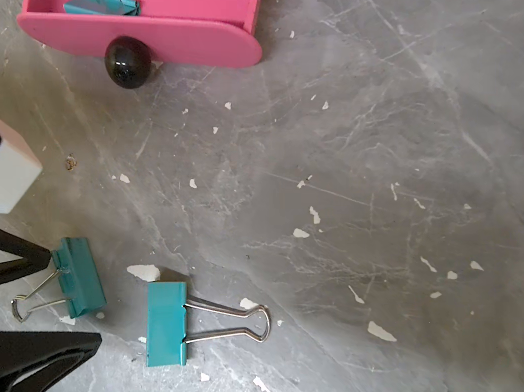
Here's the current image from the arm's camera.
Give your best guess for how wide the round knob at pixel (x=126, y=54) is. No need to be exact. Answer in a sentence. Edge to edge, the round knob at pixel (x=126, y=54) spans 3 centimetres.
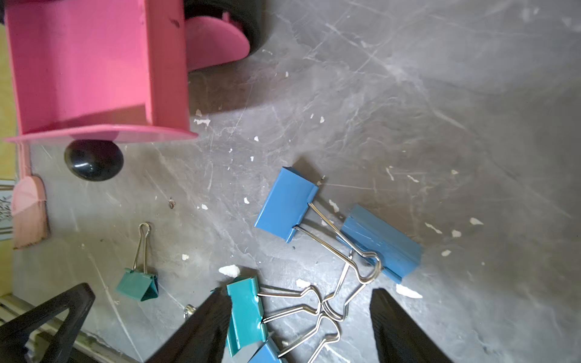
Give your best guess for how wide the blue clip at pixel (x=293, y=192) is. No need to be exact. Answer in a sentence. Edge to edge, the blue clip at pixel (x=293, y=192) spans 3 centimetres.
